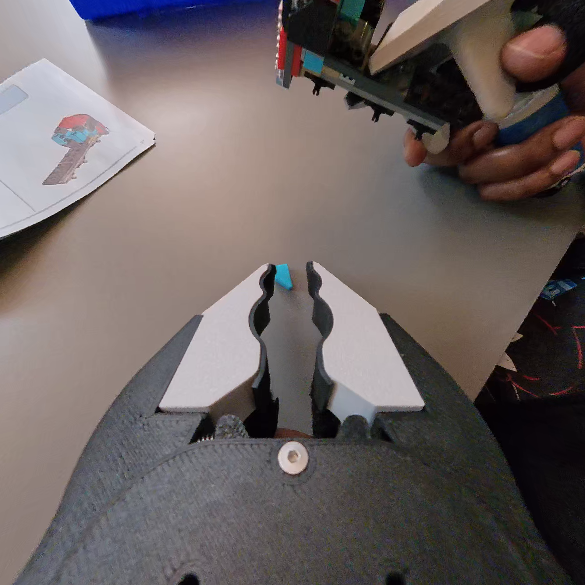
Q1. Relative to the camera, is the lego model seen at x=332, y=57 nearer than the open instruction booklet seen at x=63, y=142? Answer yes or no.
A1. yes

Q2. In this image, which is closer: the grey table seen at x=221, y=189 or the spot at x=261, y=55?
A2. the grey table seen at x=221, y=189

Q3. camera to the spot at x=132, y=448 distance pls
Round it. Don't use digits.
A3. two inches

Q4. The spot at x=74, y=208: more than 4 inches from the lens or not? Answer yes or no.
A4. yes

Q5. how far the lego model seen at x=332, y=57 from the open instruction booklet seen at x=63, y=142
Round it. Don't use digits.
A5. eight inches

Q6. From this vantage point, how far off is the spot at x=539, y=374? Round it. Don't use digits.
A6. seven inches

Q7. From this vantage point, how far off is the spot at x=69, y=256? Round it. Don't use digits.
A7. six inches

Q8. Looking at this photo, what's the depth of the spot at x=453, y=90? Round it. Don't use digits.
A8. four inches

